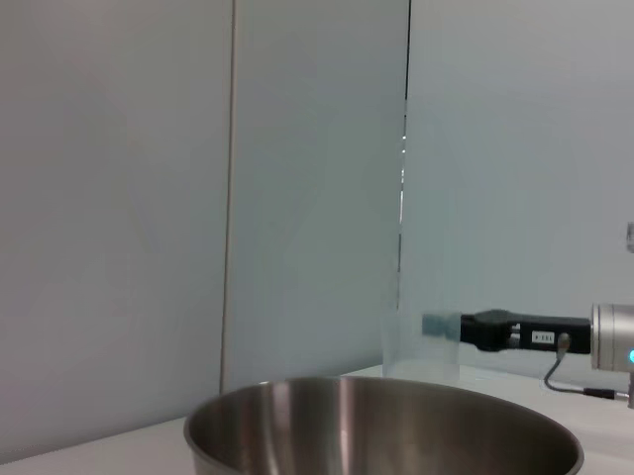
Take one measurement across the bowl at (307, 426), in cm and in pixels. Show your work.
Real size: about 21.5 cm
Opposite edges: (185, 426), (561, 426)
Size in pixels = 561 - 185 = 376 px
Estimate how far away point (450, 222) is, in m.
0.932
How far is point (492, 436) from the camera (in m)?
0.395
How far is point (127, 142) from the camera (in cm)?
57.2
